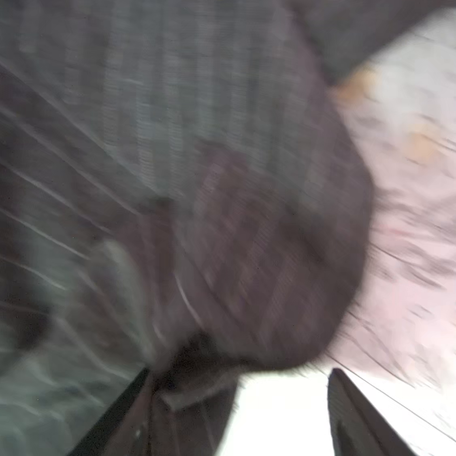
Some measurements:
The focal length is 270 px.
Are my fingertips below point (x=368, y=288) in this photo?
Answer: Yes.
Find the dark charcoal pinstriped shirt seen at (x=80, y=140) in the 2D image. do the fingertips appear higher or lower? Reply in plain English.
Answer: In the 2D image, the fingertips appear lower than the dark charcoal pinstriped shirt seen at (x=80, y=140).
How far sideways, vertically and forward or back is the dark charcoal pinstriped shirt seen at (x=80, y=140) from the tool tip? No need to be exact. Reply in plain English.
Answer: That's 51 mm to the left, 72 mm up and 30 mm forward.
